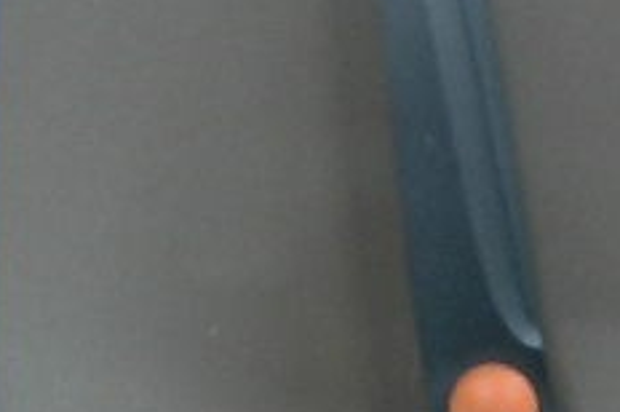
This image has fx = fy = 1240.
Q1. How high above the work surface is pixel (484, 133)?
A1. 0.0 cm.

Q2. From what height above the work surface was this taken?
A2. 14.5 cm.

